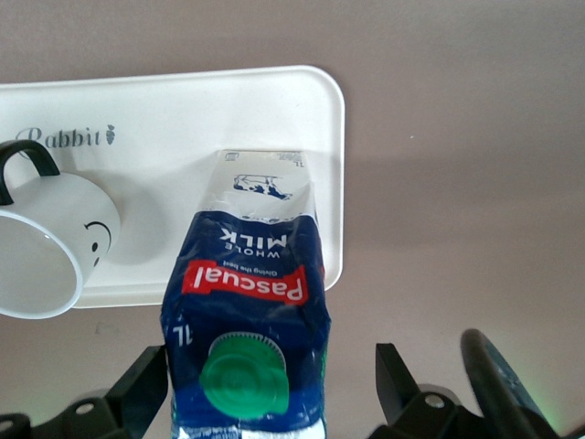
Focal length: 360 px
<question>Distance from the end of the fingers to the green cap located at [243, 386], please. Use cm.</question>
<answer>It measures 4.1 centimetres.</answer>
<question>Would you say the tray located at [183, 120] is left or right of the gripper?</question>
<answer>From what I can see, left.</answer>
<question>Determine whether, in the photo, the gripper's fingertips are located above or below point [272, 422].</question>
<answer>In the photo, the gripper's fingertips are above point [272, 422].</answer>
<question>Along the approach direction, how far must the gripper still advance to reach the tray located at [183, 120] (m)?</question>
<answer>The tray located at [183, 120]: 0.143 metres.</answer>
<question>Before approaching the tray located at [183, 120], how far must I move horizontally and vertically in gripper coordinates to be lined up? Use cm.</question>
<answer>Go 8.0 centimetres left and 12.7 centimetres up.</answer>
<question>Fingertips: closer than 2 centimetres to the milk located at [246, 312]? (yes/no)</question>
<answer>no</answer>
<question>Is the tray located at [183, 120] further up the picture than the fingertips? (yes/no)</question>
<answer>Yes.</answer>
